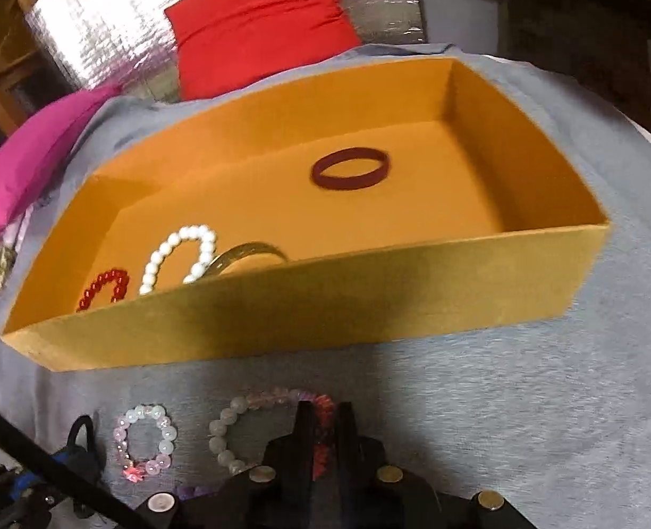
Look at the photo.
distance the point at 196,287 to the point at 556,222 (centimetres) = 15.2
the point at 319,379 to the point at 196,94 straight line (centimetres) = 68.3
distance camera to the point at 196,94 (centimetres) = 60.0
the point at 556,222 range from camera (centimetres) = 12.1
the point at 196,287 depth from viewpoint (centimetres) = 10.9
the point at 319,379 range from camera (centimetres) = 14.0
